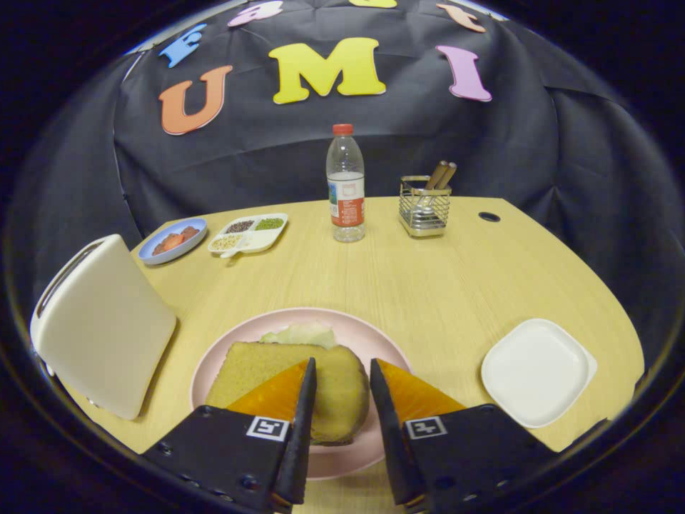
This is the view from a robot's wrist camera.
How wide should I open the fingers to get around the bottle, in mm?
around 57 millimetres
Order the bottle and the blue plate at (190, 223) by distance to the camera: which is closest?
the bottle
